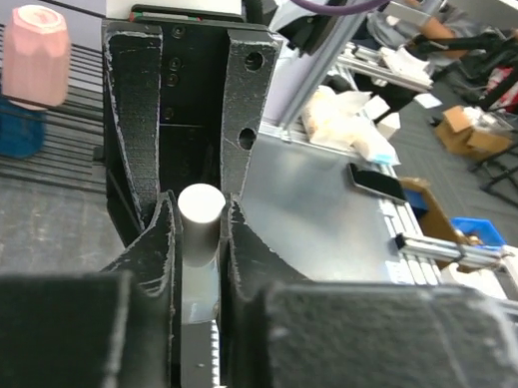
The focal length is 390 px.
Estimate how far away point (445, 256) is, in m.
0.777
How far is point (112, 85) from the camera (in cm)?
15.0
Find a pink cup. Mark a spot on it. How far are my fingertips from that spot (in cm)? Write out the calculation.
Where the fingertips would meet: pixel (204, 202), depth ≈ 14.9 cm
Pink cup: pixel (36, 67), depth ≈ 46.7 cm
Forward = object depth − fingertip depth = 46.7 − 14.9 = 31.8 cm
Right of the fingertips ≈ -20.6 cm
Down from the fingertips ≈ -12.3 cm
Straight-line distance = √(forward² + right² + down²) = √(31.8² + (-20.6)² + (-12.3)²) = 39.8 cm
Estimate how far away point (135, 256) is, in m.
0.088
